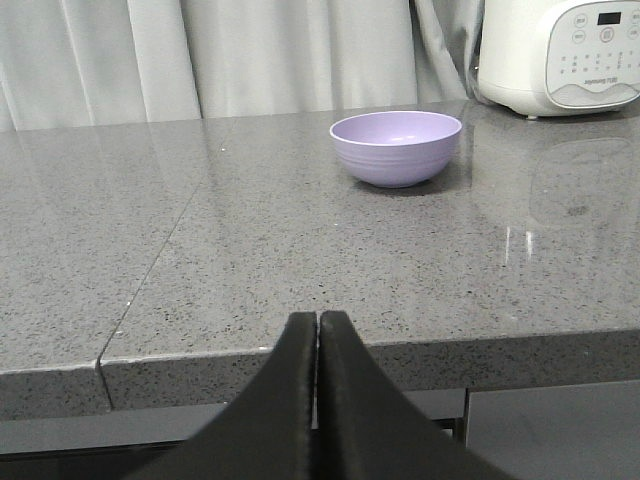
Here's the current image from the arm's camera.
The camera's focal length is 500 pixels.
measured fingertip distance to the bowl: 14in.
